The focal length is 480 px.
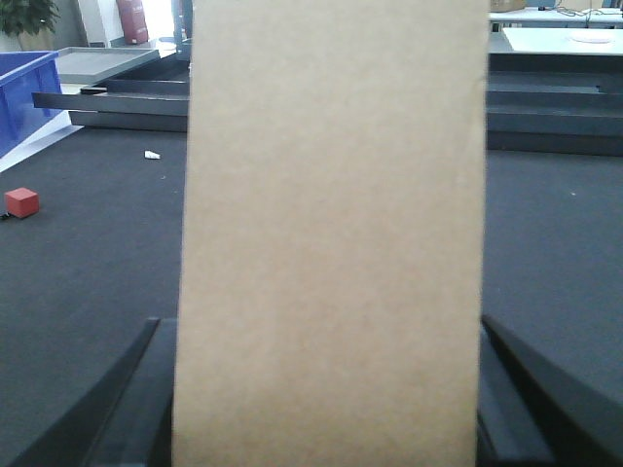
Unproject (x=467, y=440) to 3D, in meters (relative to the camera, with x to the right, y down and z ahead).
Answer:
(0.026, 0.036, 0.079)

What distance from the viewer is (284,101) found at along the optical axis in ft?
0.270

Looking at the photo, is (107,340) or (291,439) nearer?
(291,439)

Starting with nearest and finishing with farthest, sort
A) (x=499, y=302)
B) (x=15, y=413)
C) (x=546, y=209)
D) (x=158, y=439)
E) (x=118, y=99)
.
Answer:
(x=158, y=439)
(x=15, y=413)
(x=499, y=302)
(x=546, y=209)
(x=118, y=99)

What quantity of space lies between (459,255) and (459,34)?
0.037m

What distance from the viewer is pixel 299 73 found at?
8.2 centimetres

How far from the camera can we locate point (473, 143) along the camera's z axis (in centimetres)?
8.1

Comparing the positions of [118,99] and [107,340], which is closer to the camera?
[107,340]

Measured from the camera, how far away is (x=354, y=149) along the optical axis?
0.267 ft

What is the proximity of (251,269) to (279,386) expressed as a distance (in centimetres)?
2.0

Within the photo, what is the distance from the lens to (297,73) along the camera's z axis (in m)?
0.082

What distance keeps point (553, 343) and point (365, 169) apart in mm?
548

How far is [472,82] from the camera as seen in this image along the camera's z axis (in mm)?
82

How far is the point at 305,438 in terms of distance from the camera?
8.0 cm

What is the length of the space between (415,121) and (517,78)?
1471 mm

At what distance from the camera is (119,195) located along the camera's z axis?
0.894 metres

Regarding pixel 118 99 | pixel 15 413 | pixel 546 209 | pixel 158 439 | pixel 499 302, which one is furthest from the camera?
pixel 118 99

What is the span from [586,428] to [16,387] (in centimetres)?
58.7

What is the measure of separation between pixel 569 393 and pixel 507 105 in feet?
3.750

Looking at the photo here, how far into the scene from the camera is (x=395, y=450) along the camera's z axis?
0.080 meters

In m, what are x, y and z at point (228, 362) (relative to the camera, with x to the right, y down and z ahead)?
(-0.014, 0.024, 0.080)

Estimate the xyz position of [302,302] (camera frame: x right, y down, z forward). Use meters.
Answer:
(-0.001, 0.014, 0.081)

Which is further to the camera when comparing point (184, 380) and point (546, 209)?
point (546, 209)
